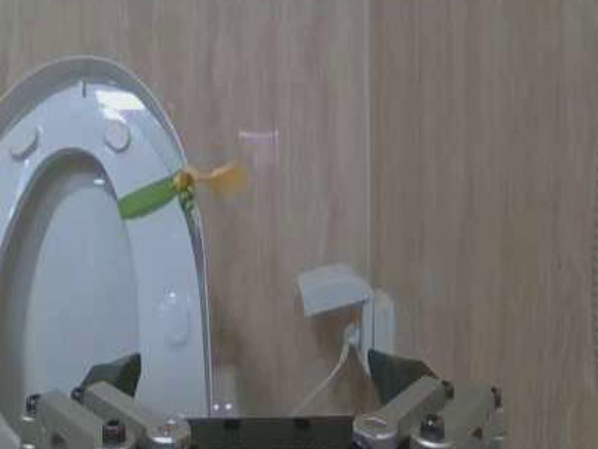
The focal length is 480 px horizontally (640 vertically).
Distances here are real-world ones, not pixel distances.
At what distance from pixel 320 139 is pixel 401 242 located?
243 millimetres

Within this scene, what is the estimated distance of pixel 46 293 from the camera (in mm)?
614

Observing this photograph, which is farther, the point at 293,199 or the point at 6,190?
the point at 293,199

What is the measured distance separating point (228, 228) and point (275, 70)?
248 millimetres

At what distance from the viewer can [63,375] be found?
61.1 centimetres

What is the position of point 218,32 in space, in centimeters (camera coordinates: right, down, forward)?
(-15.6, -27.6, 89.6)

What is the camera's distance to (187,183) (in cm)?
58.6

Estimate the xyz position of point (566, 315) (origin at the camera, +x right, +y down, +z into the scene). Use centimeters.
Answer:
(21.6, 5.6, 41.5)

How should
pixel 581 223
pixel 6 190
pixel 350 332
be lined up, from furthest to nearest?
pixel 350 332 > pixel 6 190 > pixel 581 223

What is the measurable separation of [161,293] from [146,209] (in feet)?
0.272

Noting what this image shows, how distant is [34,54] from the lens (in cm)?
84.8

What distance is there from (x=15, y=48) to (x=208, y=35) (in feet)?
1.222

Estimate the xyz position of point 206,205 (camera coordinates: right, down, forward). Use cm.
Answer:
(-18.3, -2.8, 91.8)

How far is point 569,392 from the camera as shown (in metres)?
0.412

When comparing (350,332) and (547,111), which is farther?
(350,332)

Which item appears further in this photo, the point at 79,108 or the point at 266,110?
the point at 266,110

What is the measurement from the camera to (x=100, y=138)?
0.603 metres

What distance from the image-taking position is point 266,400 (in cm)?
96.5

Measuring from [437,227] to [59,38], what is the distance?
72.3 cm

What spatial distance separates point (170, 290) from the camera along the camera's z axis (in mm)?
575

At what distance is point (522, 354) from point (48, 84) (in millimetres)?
625

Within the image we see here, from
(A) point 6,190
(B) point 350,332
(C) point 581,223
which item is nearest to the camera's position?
(C) point 581,223

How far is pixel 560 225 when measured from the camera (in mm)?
422
